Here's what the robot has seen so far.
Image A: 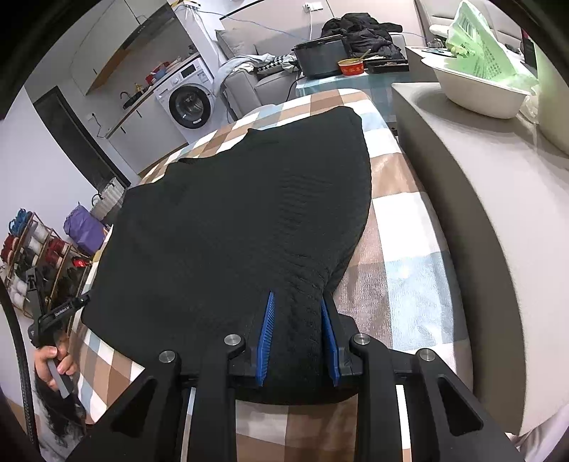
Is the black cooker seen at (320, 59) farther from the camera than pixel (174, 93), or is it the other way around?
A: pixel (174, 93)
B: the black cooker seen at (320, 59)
A: pixel (174, 93)
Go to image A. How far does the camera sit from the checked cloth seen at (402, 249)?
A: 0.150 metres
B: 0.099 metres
A: 0.150 metres
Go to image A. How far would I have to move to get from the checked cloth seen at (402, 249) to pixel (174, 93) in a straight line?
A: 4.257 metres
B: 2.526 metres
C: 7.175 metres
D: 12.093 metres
B: 2.526 metres
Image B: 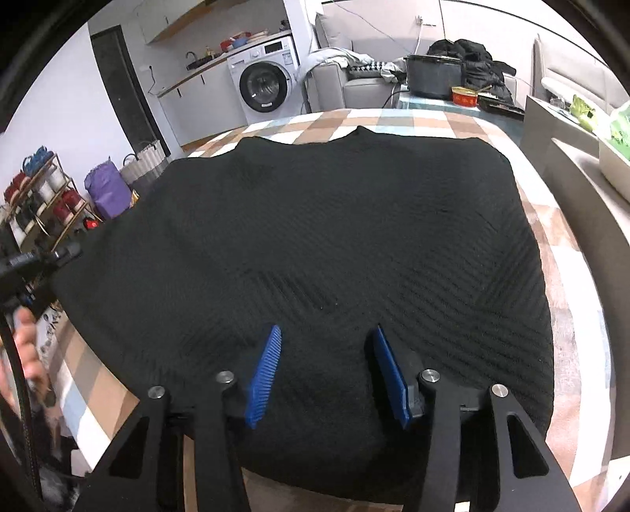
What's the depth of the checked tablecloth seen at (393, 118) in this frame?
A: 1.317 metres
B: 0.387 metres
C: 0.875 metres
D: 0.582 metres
B: 0.387 metres
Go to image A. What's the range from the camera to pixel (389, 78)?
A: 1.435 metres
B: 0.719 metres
B: 0.719 metres
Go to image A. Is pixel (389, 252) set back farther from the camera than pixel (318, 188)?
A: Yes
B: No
B: No
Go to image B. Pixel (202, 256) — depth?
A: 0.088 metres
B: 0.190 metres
B: 0.190 metres
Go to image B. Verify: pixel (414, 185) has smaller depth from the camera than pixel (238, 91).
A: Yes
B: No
A: Yes
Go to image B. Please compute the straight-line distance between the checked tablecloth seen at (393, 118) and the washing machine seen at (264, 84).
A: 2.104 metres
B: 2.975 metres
A: 2.104 metres
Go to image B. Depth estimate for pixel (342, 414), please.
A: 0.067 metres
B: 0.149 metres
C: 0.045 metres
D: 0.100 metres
D: 0.100 metres
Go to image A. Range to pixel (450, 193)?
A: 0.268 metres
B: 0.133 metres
B: 0.133 metres
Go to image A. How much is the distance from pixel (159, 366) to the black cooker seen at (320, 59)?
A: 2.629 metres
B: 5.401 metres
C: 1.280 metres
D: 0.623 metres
C: 1.280 metres
